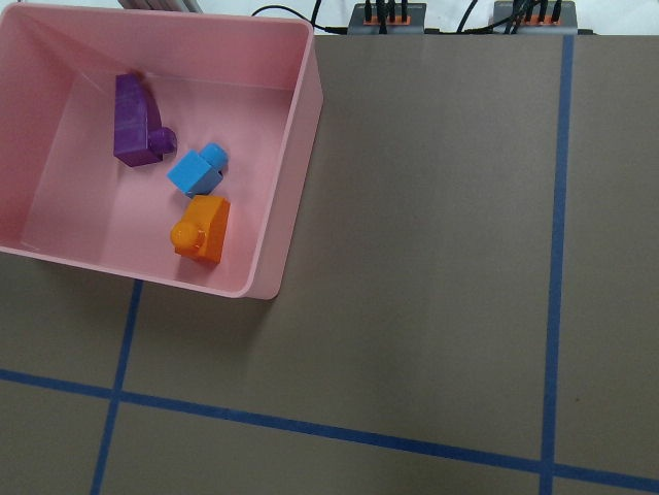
In terms of distance to the camera, between the spot at column 439, row 45 and the spot at column 531, row 328 the larger belongs to the spot at column 439, row 45.
Looking through the camera, the spot at column 81, row 126 is about 21 inches away.
Measured point to point, the spot at column 477, row 146 and the spot at column 531, row 328 are 7 inches apart.
The spot at column 131, row 286 and the spot at column 81, row 126 sit about 8 inches from each other.
Judging by eye, the spot at column 11, row 294 is 20 inches from the camera.
The camera sees the spot at column 131, row 286 at a depth of 19 inches.
The camera is separated from the spot at column 370, row 75 by 19 inches.
The vector from the spot at column 439, row 45 to the spot at column 370, row 75 has a length of 3 inches.
